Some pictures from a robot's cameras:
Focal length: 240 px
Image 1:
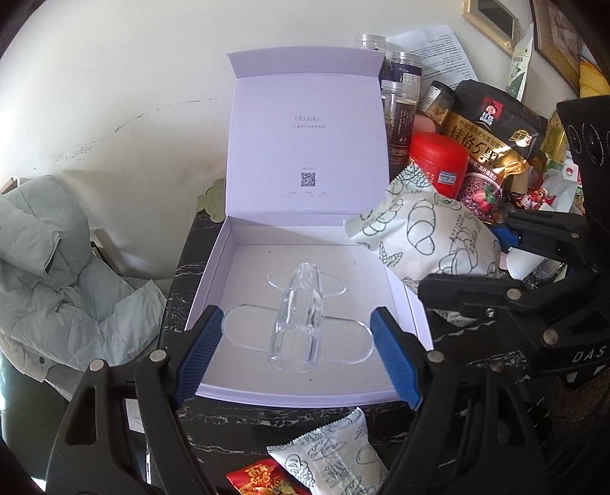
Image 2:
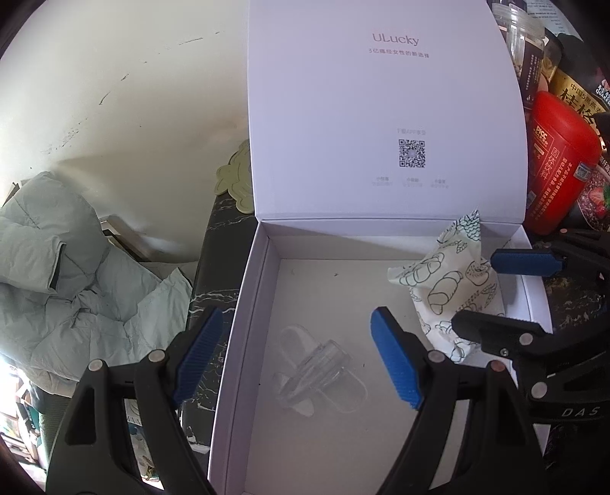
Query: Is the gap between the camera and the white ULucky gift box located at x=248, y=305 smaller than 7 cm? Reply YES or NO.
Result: NO.
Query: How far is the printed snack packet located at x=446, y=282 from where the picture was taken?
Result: Around 11.5 cm.
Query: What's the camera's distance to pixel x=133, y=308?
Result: Around 48.2 cm.
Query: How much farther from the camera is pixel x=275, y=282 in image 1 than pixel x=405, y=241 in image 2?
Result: 12.4 cm.
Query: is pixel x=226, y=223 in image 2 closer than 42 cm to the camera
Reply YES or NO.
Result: YES.
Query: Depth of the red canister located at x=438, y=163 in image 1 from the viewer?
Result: Around 27.7 cm.
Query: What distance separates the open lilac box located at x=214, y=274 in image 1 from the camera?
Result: Around 25.9 cm.
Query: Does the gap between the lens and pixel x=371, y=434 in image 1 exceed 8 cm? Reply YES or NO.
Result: YES.
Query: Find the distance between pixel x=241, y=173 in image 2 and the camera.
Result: Around 30.4 cm.
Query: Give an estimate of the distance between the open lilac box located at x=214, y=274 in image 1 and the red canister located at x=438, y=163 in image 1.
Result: Around 33.5 cm.
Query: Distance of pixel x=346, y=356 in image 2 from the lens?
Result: Around 15.9 cm.
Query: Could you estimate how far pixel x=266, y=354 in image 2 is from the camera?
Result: Around 16.8 cm.
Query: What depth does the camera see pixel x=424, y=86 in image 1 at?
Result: Around 34.4 cm.
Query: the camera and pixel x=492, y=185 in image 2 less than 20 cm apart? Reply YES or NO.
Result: YES.
